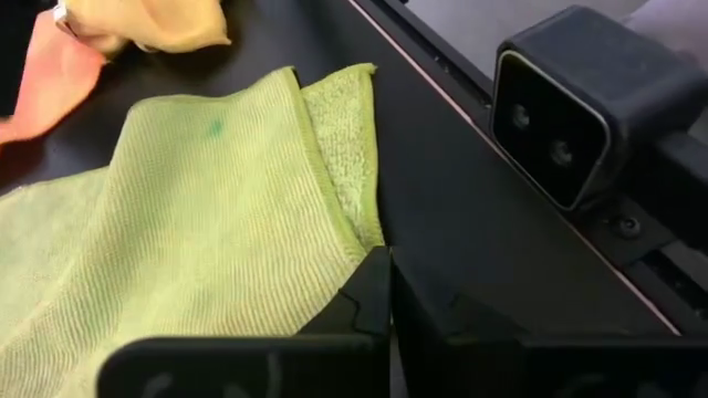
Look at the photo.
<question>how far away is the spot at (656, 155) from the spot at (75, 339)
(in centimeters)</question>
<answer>21.7 cm</answer>
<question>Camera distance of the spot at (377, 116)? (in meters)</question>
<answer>0.169 m</answer>
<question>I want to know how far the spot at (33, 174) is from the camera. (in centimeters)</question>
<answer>24.7 cm</answer>
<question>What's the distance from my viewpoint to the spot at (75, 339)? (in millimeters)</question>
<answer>154 mm</answer>
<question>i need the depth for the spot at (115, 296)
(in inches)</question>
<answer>6.3 in</answer>
